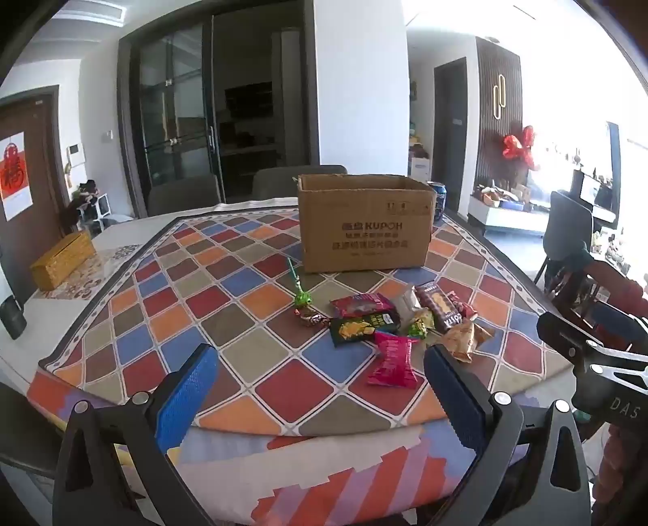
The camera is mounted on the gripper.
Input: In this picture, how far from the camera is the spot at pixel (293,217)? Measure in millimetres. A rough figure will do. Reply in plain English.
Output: 702 millimetres or so.
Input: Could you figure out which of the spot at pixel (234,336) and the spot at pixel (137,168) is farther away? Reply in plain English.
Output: The spot at pixel (137,168) is deeper.
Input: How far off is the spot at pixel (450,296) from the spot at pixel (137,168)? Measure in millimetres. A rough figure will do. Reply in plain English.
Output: Around 2228 millimetres, point to point.
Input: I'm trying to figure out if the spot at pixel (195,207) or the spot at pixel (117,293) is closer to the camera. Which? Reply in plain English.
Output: The spot at pixel (117,293) is nearer.
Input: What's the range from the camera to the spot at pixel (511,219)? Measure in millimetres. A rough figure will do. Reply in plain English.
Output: It's roughly 2002 millimetres from the lens.
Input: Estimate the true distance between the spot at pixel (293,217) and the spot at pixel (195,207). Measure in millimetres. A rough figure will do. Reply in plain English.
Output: Close to 541 millimetres.
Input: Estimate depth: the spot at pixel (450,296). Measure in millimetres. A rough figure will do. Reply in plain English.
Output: Depth: 347 millimetres.
